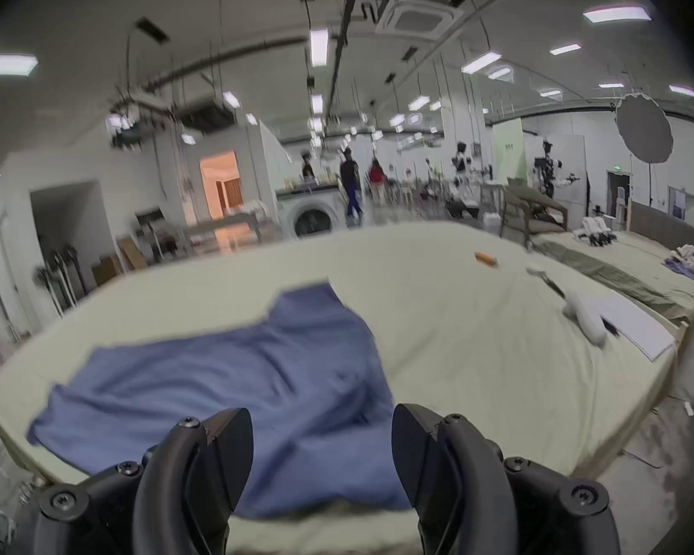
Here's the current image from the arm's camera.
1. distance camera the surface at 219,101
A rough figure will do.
around 4.62 m
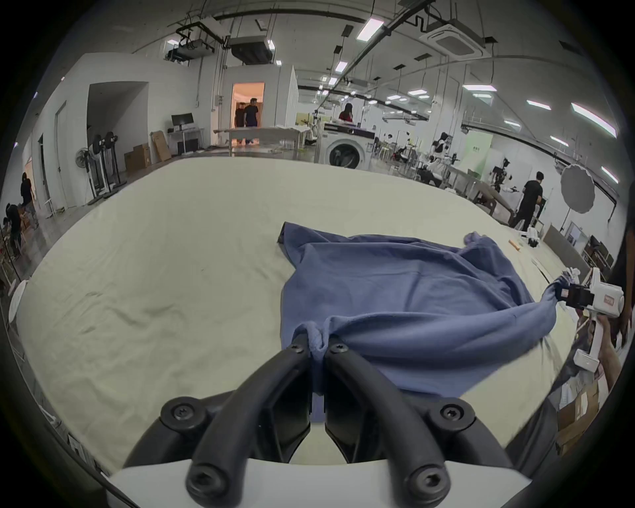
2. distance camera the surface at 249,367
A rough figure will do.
around 0.15 m
